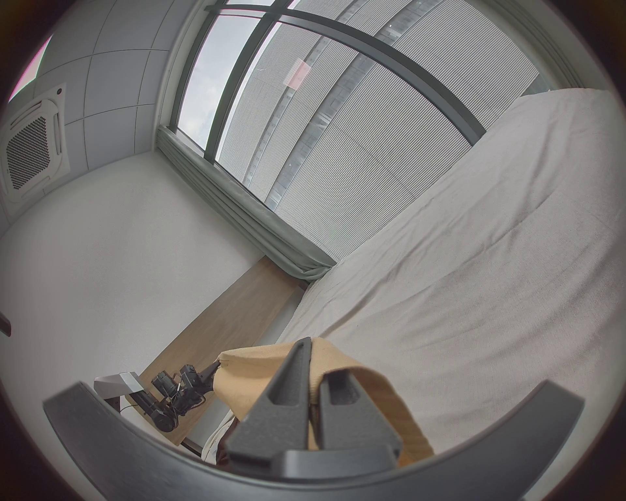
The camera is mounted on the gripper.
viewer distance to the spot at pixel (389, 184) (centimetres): 99.5
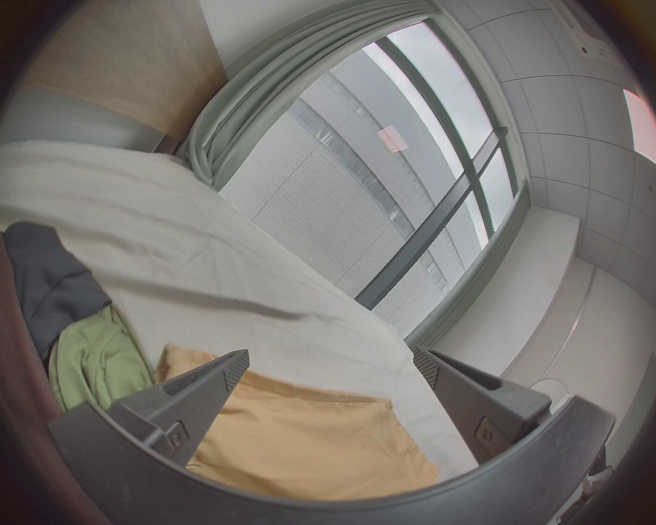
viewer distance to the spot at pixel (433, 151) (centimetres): 117.5
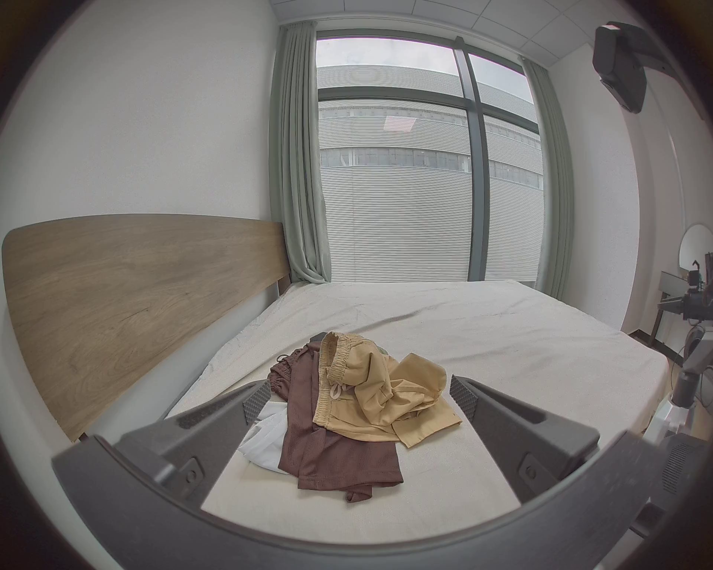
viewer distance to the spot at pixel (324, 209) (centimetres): 136.9
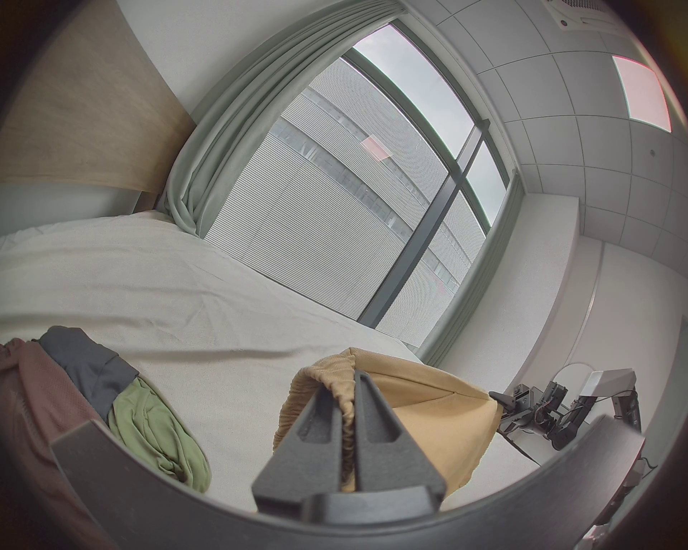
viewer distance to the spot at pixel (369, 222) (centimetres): 132.9
